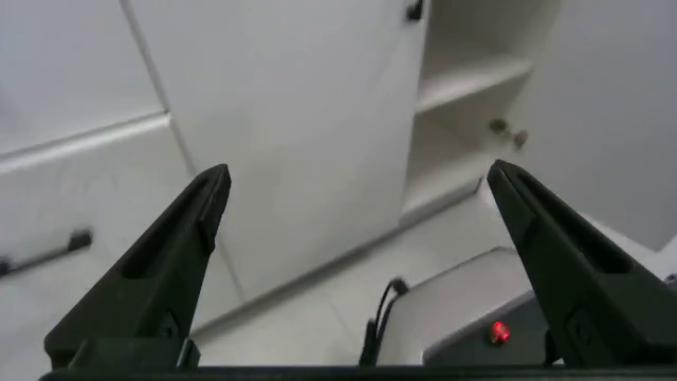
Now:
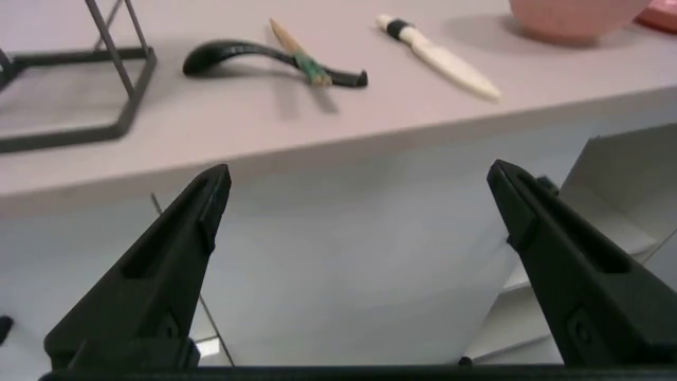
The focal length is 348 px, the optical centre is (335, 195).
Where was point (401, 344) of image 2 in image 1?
[341, 157]
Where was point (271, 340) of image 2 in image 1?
[219, 122]
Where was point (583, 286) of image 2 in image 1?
on the gripper
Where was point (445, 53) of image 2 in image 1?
out of view
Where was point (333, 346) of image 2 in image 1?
[279, 146]
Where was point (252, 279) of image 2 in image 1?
[187, 24]
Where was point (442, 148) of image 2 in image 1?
out of view
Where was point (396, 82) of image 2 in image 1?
out of view
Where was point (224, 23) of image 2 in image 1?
out of view
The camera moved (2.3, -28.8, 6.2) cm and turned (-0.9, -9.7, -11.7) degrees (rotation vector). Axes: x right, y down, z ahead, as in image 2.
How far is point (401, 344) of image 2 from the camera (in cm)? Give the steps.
In image 1: (341, 157)
Lens distortion: small
With the camera's turn undone = (341, 157) rotated by (0.9, 9.7, 11.7) degrees = (409, 159)
Disparity in y = 159 − 344 = -185 px
Pixels from centre = 159 − 195 = -36 px
Depth = (focal length × move down − pixels from centre × move ahead) / disparity = (348 × (-28.8) − (-36) × 6.2) / (-185) = (-10022.4 − (-223.2)) / (-185) = -9799.2 / (-185) = 53.0 cm
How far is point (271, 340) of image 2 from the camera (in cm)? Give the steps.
In image 1: (219, 122)
Lens distortion: small
With the camera's turn undone = (219, 122) rotated by (0.9, 9.7, 11.7) degrees = (298, 104)
Disparity in y = 104 − 340 = -236 px
Pixels from centre = 104 − 195 = -91 px
Depth = (focal length × move down − pixels from centre × move ahead) / disparity = (348 × (-28.8) − (-91) × 6.2) / (-236) = (-10022.4 − (-564.2)) / (-236) = -9458.2 / (-236) = 40.1 cm
